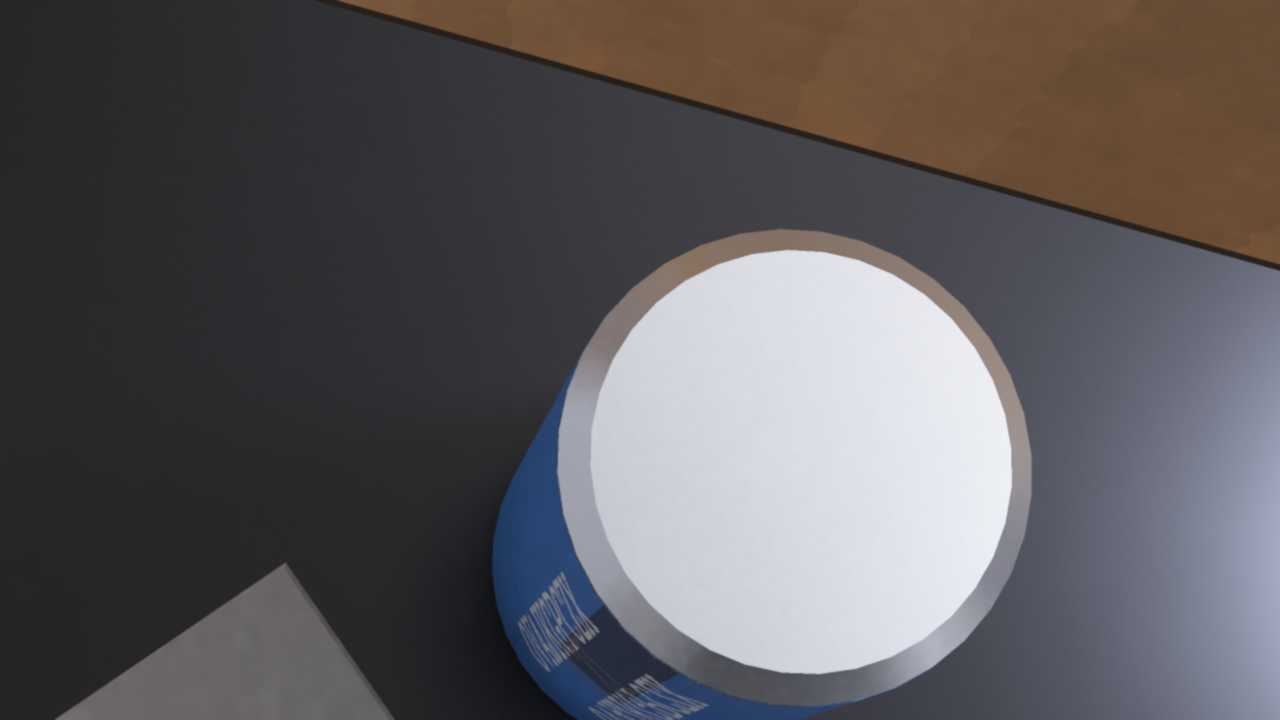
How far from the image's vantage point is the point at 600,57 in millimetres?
1199

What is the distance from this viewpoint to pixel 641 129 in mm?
476

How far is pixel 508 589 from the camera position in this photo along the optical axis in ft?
1.395

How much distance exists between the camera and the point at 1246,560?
0.475 m

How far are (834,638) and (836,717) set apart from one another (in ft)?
0.410

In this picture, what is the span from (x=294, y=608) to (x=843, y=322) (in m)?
0.124

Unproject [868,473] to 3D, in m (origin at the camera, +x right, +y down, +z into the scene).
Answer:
(0.031, 0.015, 0.342)

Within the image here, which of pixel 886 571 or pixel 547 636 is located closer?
pixel 886 571

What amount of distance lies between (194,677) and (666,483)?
11.7cm

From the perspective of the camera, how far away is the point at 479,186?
470 mm

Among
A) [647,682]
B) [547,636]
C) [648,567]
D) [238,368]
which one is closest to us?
[648,567]

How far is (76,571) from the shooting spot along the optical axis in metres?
0.446

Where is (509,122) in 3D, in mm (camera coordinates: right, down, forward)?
(-24, -44, 473)

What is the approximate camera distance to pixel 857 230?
18.81 inches

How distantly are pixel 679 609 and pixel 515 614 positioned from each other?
95 millimetres

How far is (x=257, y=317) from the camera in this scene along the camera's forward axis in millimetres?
459

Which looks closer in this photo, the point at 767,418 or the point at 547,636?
the point at 767,418
